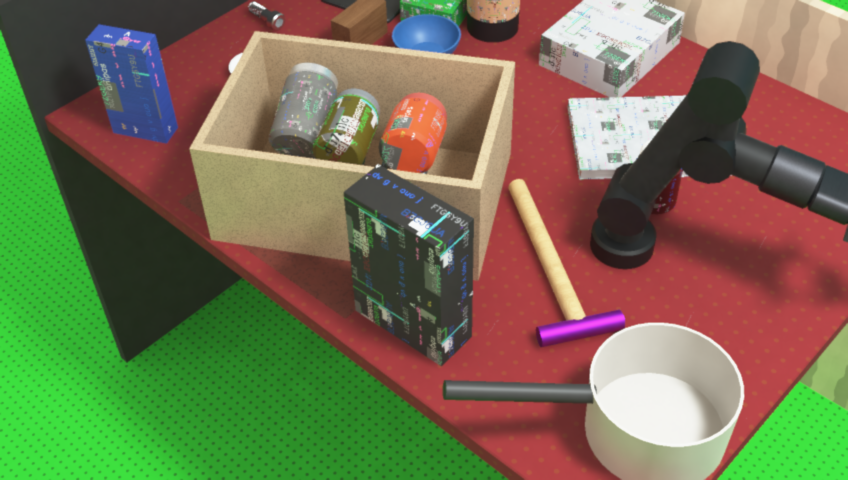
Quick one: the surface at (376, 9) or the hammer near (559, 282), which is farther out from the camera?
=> the surface at (376, 9)
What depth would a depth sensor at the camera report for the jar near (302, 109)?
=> 1.46 m
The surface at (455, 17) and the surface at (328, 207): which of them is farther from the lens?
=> the surface at (455, 17)
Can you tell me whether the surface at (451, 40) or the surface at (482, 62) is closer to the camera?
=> the surface at (482, 62)
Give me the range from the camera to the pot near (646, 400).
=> 1.31 m
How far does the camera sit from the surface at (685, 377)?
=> 1.32 m
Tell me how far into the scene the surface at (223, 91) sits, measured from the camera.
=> 1.47 m
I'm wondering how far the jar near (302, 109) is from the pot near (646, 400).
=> 0.59 m
